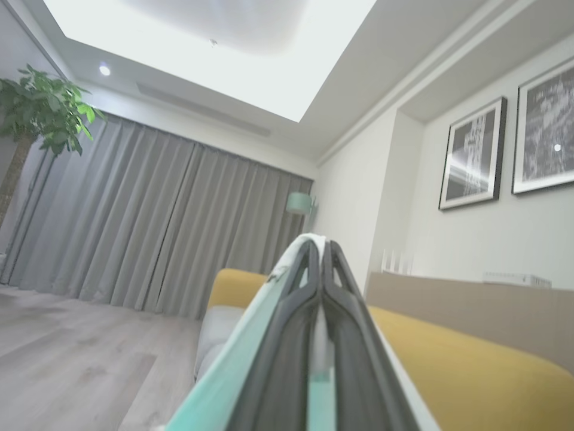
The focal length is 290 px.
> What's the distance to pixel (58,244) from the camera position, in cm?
324.4 centimeters from the camera.
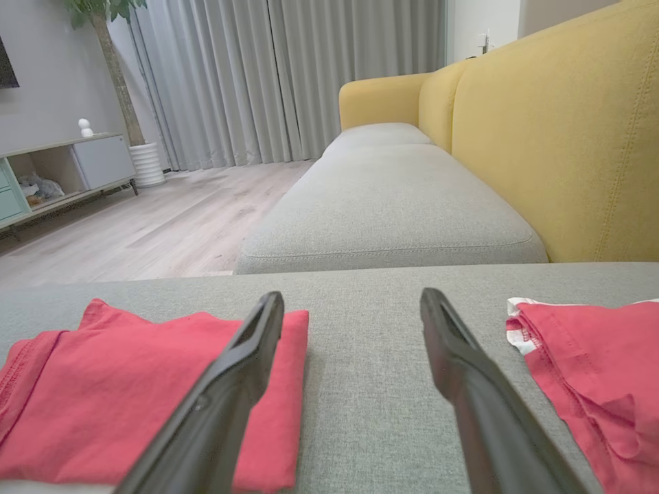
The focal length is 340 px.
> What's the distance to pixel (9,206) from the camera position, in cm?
189.0 centimeters from the camera.
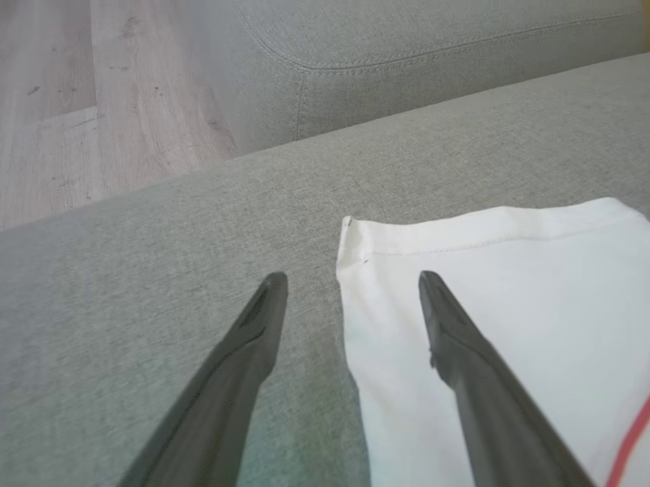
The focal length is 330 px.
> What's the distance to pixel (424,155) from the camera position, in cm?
18.0 centimeters from the camera.
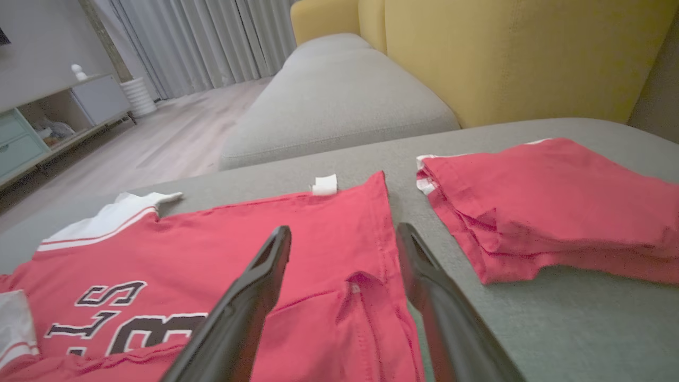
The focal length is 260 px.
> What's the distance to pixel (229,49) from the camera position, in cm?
315.1 centimeters from the camera.
